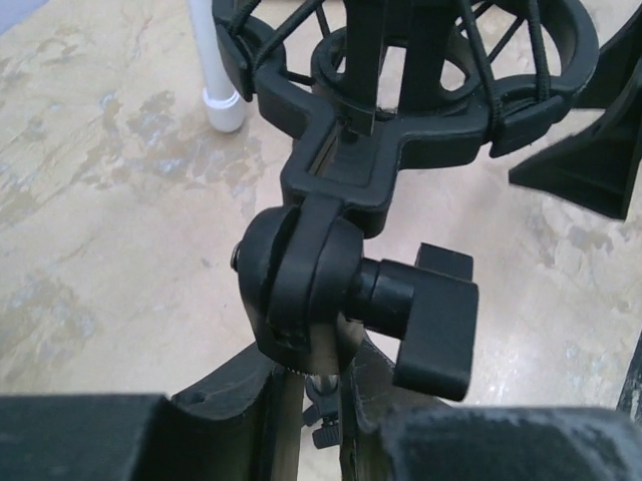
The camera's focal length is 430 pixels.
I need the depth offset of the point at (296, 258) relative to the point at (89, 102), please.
approximately -36.8 centimeters
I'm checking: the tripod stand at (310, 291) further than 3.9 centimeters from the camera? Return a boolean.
true
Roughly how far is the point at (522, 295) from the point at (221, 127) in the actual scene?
approximately 32.5 centimeters
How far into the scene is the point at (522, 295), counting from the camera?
approximately 39.2 centimeters
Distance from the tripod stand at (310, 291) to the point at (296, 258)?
approximately 0.6 centimeters
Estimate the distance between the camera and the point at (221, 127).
approximately 41.9 centimeters
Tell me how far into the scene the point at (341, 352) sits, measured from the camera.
approximately 8.3 centimeters
